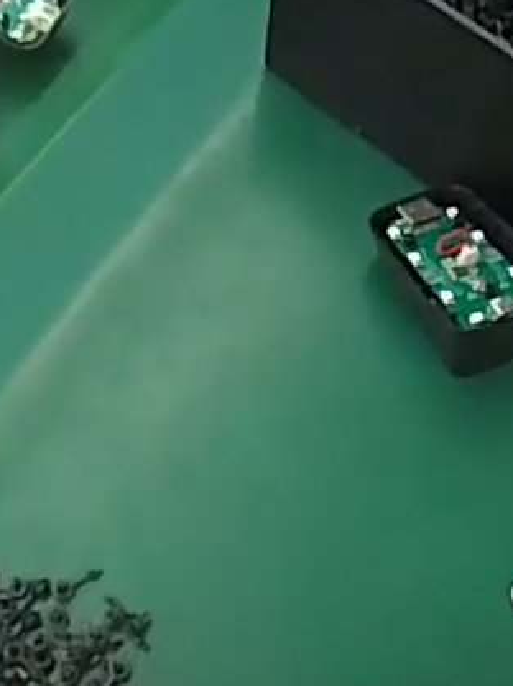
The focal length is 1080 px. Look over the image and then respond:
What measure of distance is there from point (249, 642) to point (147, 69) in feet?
0.791

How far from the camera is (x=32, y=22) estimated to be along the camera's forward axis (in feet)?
1.452

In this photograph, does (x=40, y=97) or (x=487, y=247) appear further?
(x=40, y=97)

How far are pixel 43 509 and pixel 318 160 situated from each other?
17.5cm

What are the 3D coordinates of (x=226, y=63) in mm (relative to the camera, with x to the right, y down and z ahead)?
(-13, -119, 458)

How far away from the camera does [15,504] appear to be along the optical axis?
0.365m

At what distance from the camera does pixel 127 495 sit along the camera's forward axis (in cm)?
37.2

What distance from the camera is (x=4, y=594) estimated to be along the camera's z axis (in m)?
0.350

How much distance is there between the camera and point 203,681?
1.135 feet

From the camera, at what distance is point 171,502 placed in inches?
14.71

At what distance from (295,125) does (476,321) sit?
12.3 centimetres

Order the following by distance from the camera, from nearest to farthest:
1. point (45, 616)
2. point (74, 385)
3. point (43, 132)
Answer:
point (45, 616)
point (74, 385)
point (43, 132)

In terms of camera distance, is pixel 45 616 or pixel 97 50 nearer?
pixel 45 616

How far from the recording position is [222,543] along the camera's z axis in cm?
36.9

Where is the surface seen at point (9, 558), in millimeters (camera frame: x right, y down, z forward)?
(-82, 71, 356)

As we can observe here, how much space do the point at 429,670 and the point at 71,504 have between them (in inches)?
5.13

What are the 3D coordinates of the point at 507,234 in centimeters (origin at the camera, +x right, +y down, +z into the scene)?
(9.0, -3.9, 39.2)

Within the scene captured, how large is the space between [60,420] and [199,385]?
0.169ft

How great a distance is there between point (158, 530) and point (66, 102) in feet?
0.621

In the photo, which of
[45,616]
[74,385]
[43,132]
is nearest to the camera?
[45,616]

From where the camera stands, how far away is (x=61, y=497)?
1.208ft

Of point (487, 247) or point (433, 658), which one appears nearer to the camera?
point (433, 658)

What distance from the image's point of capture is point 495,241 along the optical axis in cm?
39.3
